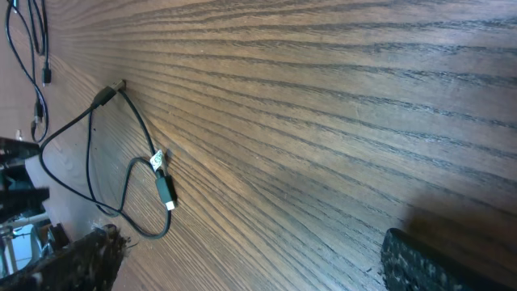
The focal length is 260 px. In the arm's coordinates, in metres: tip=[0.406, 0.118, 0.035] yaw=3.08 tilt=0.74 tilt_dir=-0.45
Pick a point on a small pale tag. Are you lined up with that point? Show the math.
Small pale tag: at (157, 158)
Spot straight below the gripper: (314, 204)
Error right in the image ≈ -0.139 m
Error up in the image ≈ 0.003 m
Image right, in the arm's axes = (cos(yaw), sin(yaw)) = (cos(3.08), sin(3.08)) = (-0.998, 0.062)
Image up, in the arm's axes = (-sin(yaw), cos(yaw)) = (-0.062, -0.998)
Move = error right × image right + error up × image up = -0.139 × (-0.998, 0.062) + 0.003 × (-0.062, -0.998) = (0.139, -0.012) m
Goal = tip + move = (0.406, 0.118) + (0.139, -0.012) = (0.545, 0.106) m
Distance to move = √(0.139² + (-0.012)²) = 0.140 m
Lined up (within 0.02 m)? 0.140 ≥ 0.02, so no
